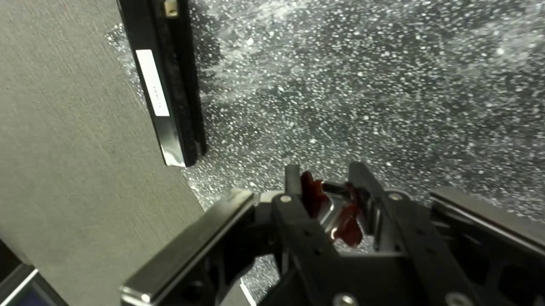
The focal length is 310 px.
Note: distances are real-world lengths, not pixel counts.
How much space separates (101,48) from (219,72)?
3.685ft

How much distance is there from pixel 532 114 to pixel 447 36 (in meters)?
0.103

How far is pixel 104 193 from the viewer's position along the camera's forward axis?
1540mm

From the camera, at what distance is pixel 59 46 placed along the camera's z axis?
1213mm

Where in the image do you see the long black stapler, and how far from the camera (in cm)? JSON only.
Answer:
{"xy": [158, 85], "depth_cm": 25.9}

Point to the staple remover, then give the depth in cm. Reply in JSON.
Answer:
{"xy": [335, 214], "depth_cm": 15.5}

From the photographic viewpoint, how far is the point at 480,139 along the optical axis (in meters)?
0.288

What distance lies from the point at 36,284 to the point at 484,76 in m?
2.446

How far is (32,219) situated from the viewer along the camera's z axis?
171.4 centimetres

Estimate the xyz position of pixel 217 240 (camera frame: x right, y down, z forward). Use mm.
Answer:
(-17, 27, 97)

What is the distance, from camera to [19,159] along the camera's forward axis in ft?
4.986

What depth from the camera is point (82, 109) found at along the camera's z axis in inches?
52.30

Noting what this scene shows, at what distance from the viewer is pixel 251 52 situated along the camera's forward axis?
28.4 cm

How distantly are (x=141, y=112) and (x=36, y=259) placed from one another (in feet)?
4.333

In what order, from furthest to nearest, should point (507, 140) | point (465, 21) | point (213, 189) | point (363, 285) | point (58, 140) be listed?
point (58, 140)
point (213, 189)
point (507, 140)
point (465, 21)
point (363, 285)

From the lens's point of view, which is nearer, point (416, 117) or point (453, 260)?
point (453, 260)

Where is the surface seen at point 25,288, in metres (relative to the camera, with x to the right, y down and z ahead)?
(-1.447, 0.787, 1.827)

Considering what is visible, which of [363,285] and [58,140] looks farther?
[58,140]

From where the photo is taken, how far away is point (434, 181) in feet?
1.037
